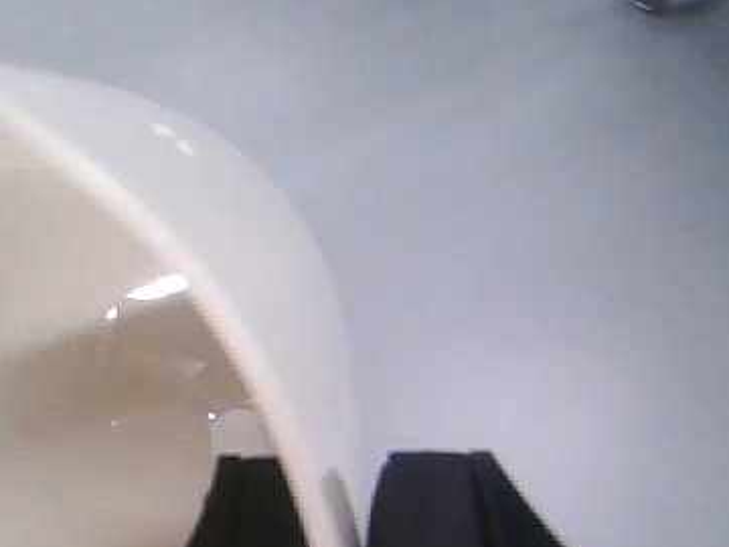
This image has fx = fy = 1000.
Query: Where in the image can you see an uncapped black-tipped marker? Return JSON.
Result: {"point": null}
